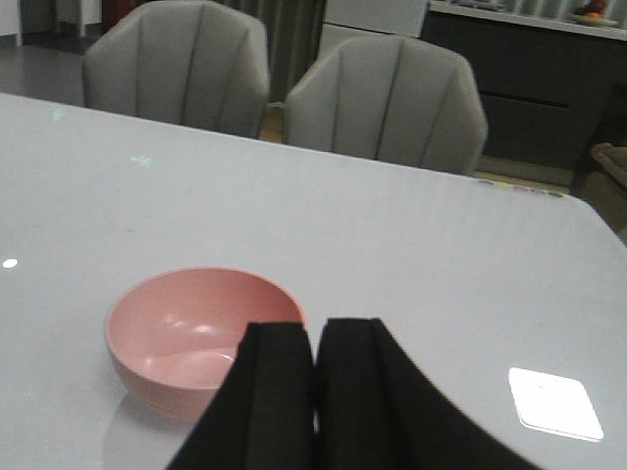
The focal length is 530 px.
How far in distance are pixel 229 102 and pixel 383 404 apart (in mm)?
1312

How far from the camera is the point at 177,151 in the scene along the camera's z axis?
82.1 centimetres

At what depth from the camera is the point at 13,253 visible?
50.3cm

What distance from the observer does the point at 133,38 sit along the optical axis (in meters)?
1.33

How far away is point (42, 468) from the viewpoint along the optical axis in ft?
1.02

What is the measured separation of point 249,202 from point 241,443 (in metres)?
0.63

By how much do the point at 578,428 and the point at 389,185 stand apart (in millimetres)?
470

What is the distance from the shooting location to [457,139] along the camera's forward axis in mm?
1211

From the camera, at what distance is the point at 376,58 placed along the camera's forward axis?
1.29m

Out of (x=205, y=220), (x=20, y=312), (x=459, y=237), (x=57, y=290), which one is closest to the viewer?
(x=20, y=312)

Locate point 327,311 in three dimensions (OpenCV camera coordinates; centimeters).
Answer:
(1.3, 7.1, 49.6)

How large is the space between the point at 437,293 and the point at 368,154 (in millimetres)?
831

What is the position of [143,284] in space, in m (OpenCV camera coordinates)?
(-0.127, 0.037, 0.393)

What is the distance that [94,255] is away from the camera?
1.712ft

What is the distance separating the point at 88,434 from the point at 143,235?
0.27 meters

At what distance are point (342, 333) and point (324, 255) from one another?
488 mm

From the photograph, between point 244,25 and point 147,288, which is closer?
point 147,288

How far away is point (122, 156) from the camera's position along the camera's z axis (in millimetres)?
766

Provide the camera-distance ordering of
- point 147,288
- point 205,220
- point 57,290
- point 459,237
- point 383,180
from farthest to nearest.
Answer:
point 383,180 → point 459,237 → point 205,220 → point 57,290 → point 147,288

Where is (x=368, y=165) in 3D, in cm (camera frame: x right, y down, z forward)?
(9.2, -11.8, 88.7)

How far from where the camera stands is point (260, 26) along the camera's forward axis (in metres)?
1.35

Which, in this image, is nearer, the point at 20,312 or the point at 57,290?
the point at 20,312

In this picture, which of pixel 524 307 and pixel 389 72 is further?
pixel 389 72
